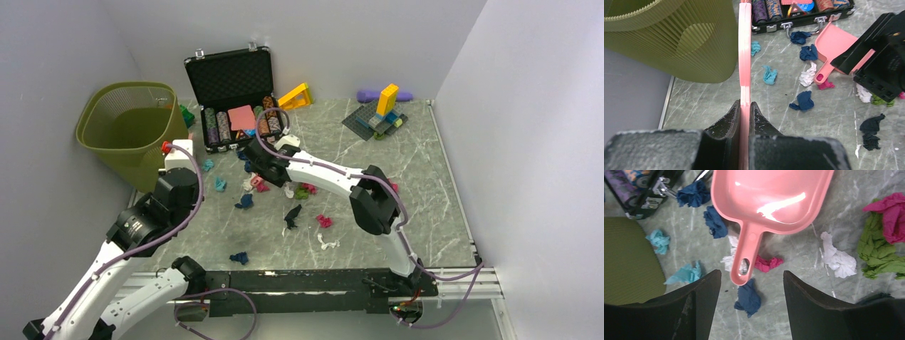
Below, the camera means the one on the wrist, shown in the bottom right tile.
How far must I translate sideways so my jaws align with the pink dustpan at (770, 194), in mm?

Right 23 millimeters.

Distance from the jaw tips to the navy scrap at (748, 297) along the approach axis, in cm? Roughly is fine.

2 centimeters.

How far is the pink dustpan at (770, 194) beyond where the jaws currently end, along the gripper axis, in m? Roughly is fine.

0.11 meters.

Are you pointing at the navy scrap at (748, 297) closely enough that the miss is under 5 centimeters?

No.

